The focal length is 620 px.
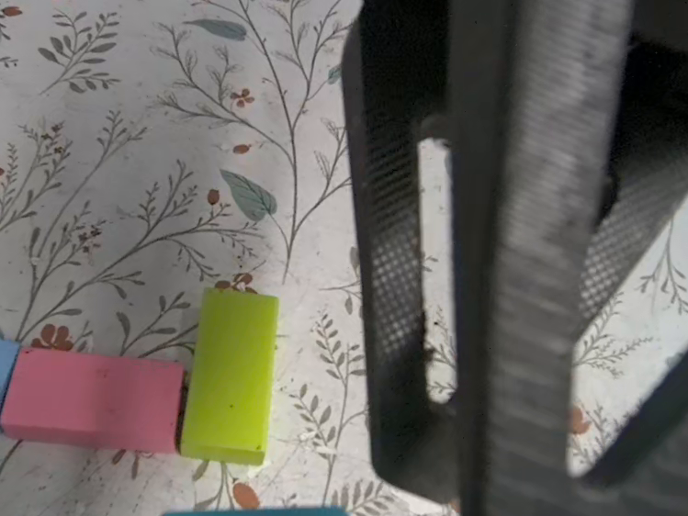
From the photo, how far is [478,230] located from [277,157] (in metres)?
0.25

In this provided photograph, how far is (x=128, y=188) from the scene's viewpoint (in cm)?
27.5

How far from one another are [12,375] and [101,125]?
134mm

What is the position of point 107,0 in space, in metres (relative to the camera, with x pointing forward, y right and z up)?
(0.343, -0.135, 0.135)

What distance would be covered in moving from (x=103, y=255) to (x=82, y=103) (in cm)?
8.8

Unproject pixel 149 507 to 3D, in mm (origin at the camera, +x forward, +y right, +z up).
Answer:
(202, -69, -82)

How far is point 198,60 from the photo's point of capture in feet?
1.08

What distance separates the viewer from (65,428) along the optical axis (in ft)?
0.65

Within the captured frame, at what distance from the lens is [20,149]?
276mm

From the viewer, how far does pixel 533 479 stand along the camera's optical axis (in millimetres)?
65

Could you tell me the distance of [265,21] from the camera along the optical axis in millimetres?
356

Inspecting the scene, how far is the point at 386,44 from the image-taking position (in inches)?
4.33

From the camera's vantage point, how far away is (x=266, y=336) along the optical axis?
23.1 centimetres

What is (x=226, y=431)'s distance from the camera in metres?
0.21

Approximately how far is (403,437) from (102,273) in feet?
0.60

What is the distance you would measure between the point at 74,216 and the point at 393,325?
20.4 centimetres

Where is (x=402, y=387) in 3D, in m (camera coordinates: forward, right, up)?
(0.105, 0.009, -0.021)
